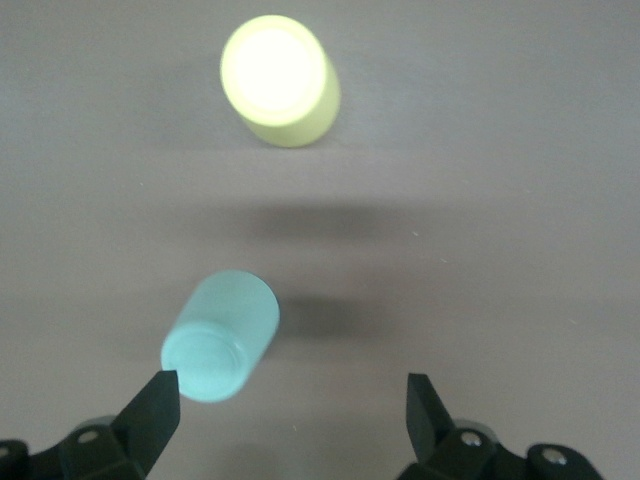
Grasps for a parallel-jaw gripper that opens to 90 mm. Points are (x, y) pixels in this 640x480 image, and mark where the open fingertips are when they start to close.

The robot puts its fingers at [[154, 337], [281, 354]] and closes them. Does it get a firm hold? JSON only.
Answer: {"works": true}

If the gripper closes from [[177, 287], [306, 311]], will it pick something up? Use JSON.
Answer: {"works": false, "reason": "slips"}

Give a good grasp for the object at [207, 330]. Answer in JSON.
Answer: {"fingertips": [[166, 306], [270, 364]]}

